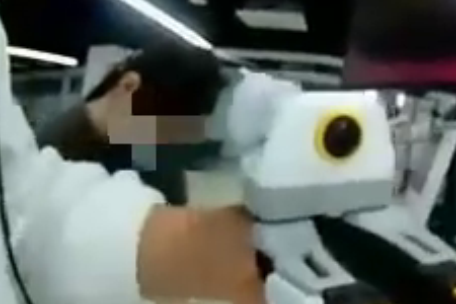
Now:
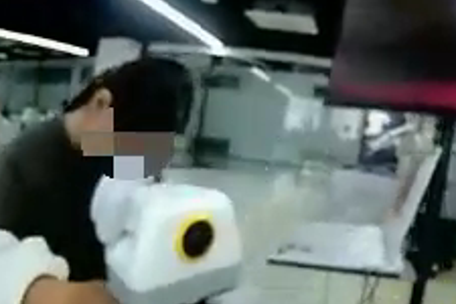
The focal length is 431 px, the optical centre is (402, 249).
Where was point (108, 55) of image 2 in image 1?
[97, 63]
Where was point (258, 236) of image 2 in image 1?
hidden
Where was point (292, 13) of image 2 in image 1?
[284, 11]
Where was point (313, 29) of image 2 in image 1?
[303, 26]
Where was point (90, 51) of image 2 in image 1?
[79, 61]
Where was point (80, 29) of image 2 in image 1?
[68, 38]
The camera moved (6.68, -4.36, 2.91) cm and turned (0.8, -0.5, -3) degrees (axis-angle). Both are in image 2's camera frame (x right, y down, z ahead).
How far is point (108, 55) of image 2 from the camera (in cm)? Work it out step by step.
In image 1: (97, 63)
Lens distortion: too large to triangulate
Estimated depth: about 477.7 cm
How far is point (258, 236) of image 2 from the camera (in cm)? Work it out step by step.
In image 1: hidden, so can't triangulate
Estimated depth: about 402.1 cm
